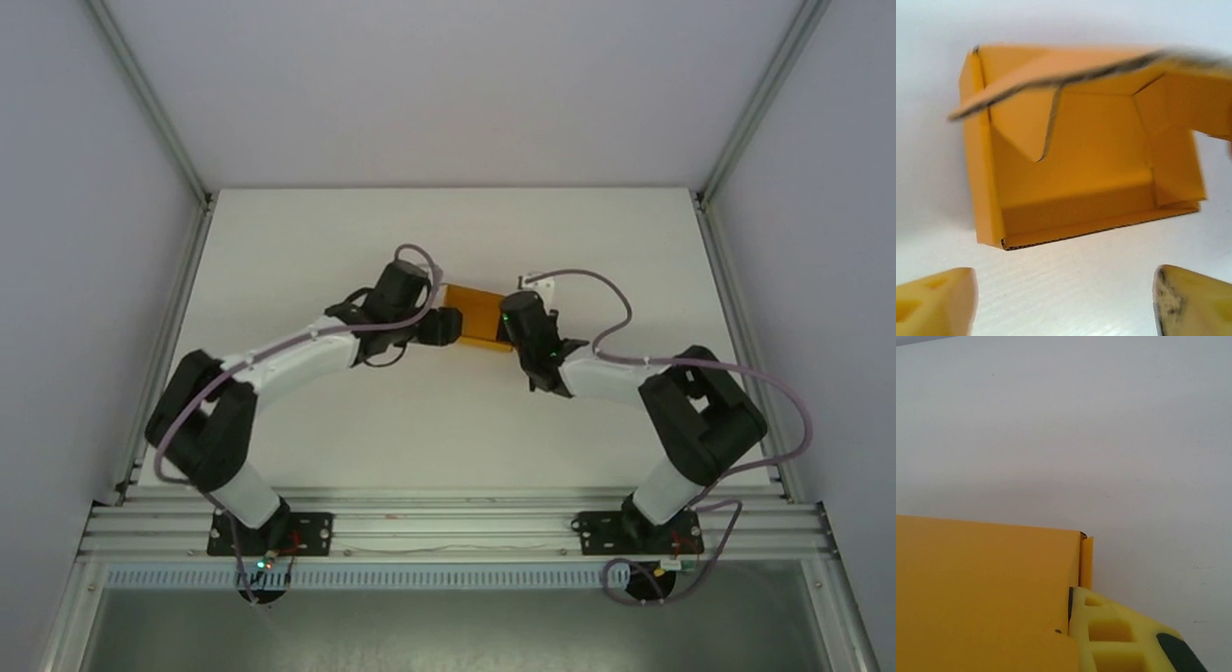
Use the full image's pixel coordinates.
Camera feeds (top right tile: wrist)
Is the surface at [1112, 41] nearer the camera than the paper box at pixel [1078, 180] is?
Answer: no
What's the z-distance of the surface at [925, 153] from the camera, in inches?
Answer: approximately 7.4 in
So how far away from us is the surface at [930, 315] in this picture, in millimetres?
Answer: approximately 64 mm
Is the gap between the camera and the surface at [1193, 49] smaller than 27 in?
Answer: yes
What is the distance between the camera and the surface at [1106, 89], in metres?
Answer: approximately 0.237 m
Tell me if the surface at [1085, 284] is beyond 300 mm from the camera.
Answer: no
